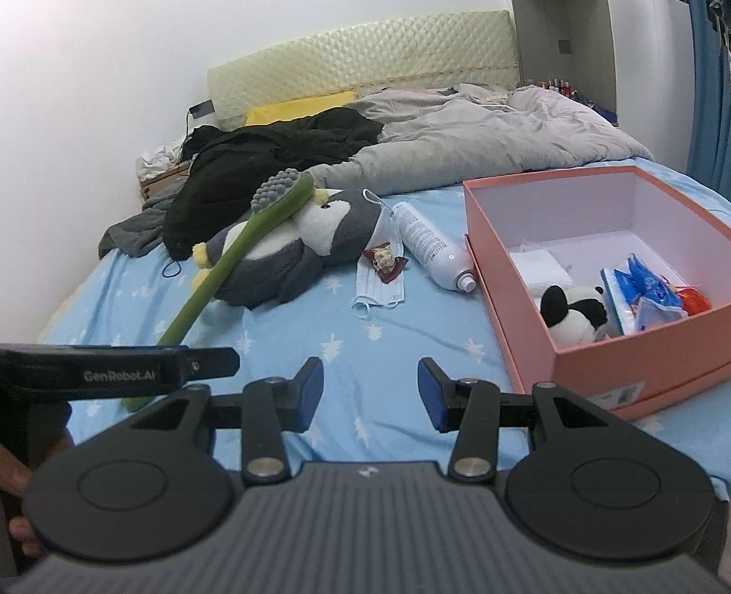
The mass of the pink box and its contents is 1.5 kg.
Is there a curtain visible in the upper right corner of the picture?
Yes, a blue curtain is visible there.
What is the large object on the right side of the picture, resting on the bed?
It is an open pink box with several items inside.
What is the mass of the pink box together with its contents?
The mass of the pink box and its contents is 1.5 kg.
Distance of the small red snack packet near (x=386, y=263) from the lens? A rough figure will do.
About 51 cm from the camera.
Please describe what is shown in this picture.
The picture shows a bed with a patterned blue sheet, on which lie plush toys, a long green brush, a face mask, a white bottle and an open pink box of items, with rumpled bedding behind them and a black gripper in the foreground.
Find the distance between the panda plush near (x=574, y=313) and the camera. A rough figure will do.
Its depth is about 28 cm.
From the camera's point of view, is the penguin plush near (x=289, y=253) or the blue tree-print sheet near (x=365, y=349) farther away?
It would be the penguin plush.
